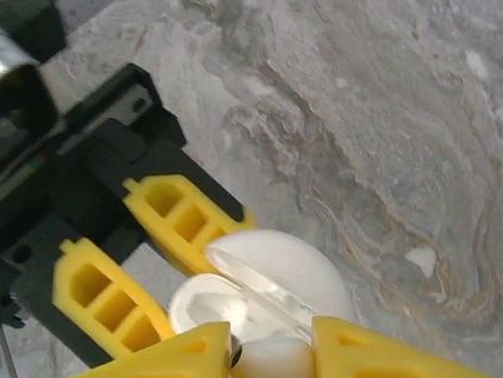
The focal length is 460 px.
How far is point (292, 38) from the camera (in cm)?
46.9
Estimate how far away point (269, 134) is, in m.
0.411
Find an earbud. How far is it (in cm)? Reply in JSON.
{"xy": [274, 369], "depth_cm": 8.2}
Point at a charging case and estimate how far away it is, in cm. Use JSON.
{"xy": [277, 283], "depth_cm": 12.0}
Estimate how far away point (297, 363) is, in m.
0.083
